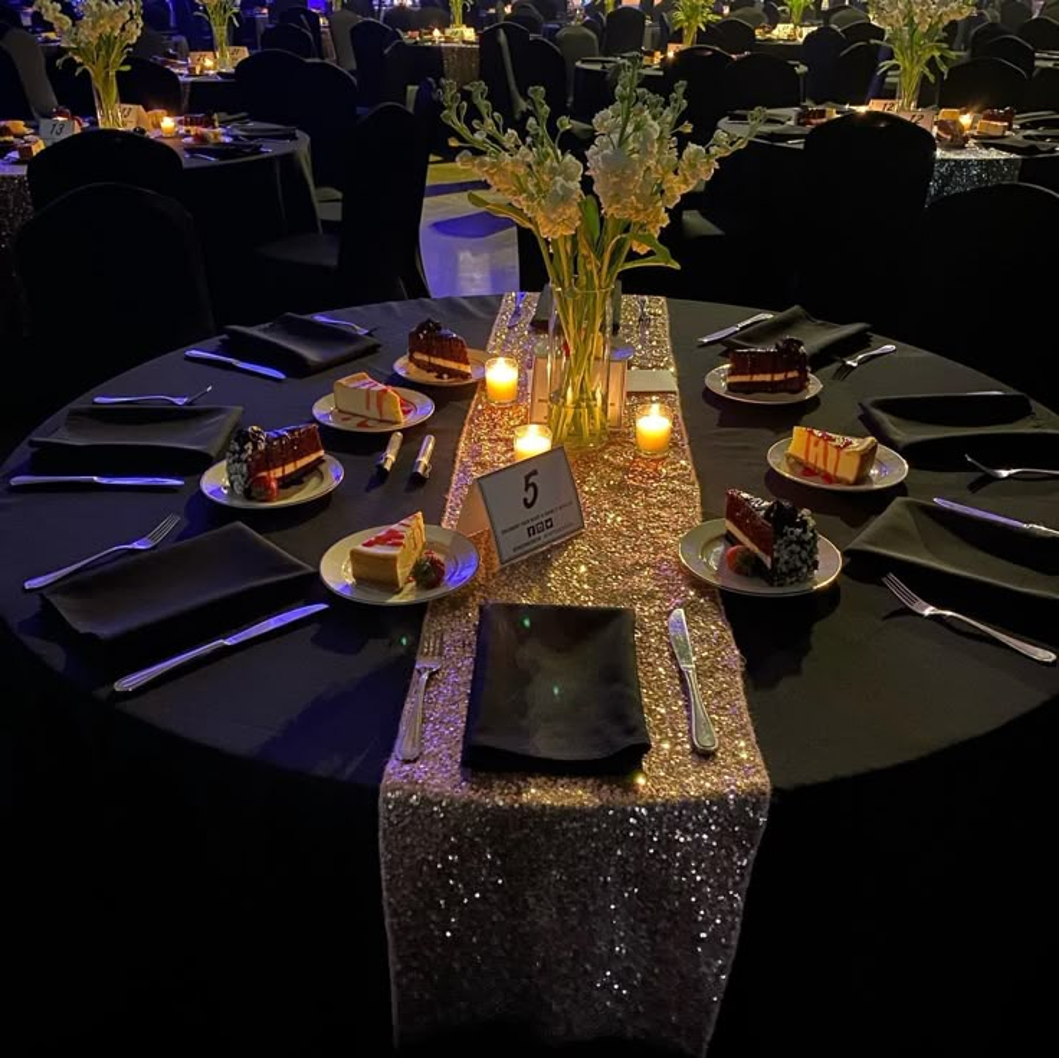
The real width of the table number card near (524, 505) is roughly thirteen centimetres.
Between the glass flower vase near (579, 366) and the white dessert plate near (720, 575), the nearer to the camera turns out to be the white dessert plate.
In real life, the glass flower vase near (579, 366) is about nineteen centimetres long.
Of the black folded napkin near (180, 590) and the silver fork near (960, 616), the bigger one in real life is the black folded napkin.
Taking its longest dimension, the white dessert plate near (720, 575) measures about sixteen centimetres.
